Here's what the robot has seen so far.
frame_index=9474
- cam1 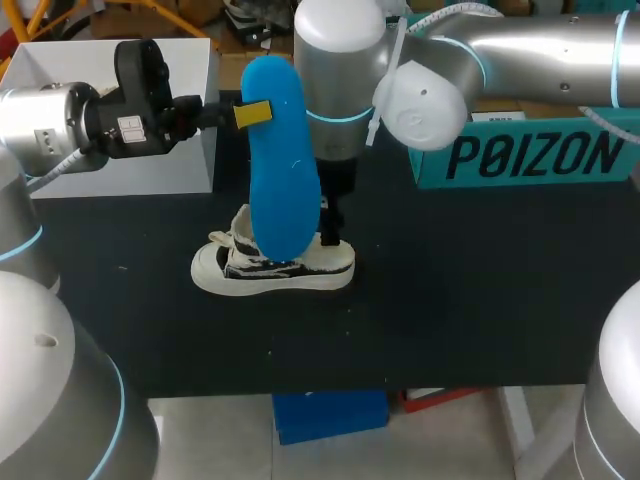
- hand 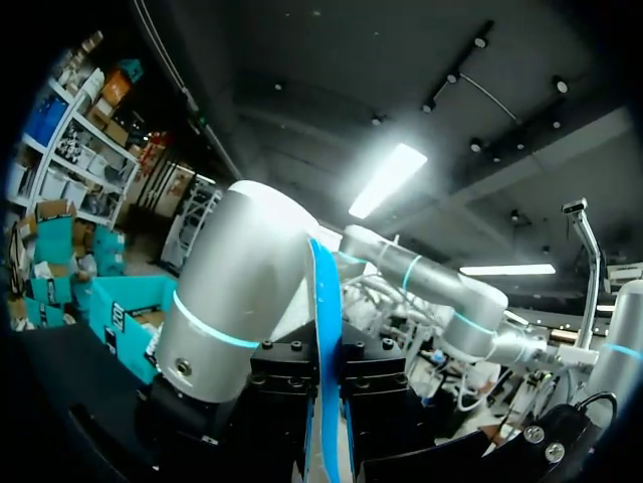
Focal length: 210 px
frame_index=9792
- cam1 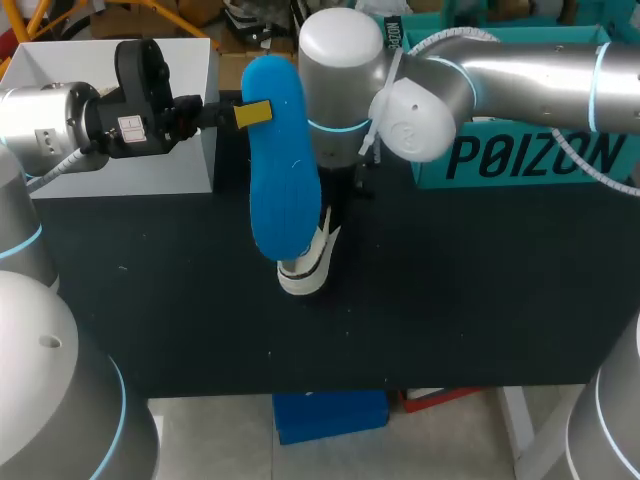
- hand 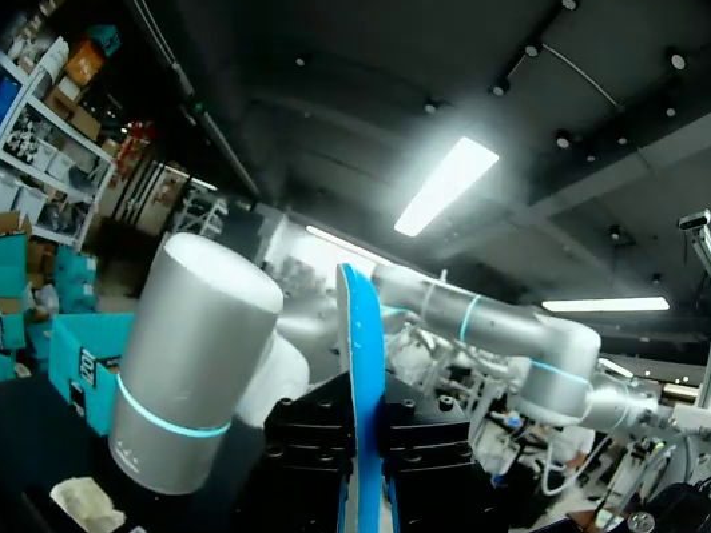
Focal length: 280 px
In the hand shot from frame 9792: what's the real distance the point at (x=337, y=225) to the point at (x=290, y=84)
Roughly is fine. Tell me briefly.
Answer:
Straight line: 9 feet.
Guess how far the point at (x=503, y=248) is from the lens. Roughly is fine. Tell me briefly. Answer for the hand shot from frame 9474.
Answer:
Roughly 10 feet from the viewpoint.
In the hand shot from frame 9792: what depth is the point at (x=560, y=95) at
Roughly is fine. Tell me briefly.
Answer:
I'd say 4 feet.
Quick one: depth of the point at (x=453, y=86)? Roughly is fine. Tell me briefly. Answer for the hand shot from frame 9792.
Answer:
Looks like 6 feet.
